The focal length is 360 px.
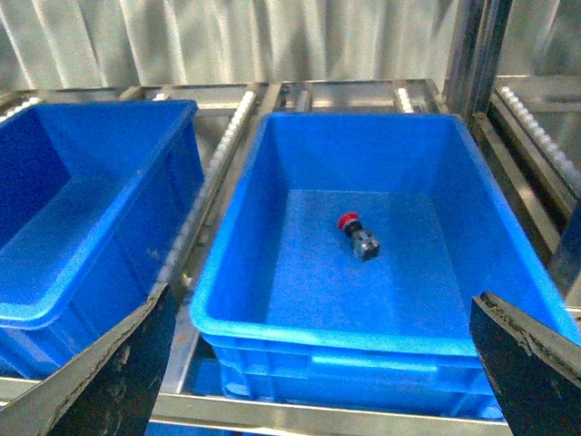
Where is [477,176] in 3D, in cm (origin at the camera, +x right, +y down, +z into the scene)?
(26.2, -6.4, 50.3)

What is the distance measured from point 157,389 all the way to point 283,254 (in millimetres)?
513

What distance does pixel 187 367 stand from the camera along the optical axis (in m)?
0.417

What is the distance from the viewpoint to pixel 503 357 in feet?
0.275

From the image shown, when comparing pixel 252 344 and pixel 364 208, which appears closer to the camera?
pixel 252 344

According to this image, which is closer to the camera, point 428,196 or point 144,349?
point 144,349

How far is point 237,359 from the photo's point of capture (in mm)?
348

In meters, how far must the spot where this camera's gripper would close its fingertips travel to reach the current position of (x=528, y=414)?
0.053

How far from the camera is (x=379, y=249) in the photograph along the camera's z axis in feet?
1.947

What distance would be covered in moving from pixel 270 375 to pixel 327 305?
17.7cm

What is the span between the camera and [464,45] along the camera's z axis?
88.3cm

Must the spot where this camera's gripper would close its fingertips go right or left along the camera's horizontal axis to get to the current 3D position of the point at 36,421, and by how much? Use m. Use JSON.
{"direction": "left", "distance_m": 0.049}

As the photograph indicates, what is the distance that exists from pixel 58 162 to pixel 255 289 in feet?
1.875

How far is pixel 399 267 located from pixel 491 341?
49.1 centimetres

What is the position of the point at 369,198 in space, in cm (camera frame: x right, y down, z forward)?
(15.5, -4.7, 70.7)

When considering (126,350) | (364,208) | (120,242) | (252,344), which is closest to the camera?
(126,350)

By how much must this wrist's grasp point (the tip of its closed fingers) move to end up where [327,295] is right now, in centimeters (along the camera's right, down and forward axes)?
(4.6, 8.5, 43.2)

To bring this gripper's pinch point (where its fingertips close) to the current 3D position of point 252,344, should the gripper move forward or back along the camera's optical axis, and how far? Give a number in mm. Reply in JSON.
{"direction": "forward", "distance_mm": 226}

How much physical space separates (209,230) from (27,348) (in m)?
0.286

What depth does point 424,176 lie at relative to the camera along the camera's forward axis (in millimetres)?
700

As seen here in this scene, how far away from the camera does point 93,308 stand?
40.2 cm

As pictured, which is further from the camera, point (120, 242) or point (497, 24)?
point (497, 24)

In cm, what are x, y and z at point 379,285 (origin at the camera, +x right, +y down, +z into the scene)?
(13.1, 9.4, 53.7)

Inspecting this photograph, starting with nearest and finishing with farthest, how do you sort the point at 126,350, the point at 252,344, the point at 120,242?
1. the point at 126,350
2. the point at 252,344
3. the point at 120,242

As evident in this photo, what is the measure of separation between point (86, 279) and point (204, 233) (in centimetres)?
22.1

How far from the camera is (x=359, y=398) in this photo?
0.379 m

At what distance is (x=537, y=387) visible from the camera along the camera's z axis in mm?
76
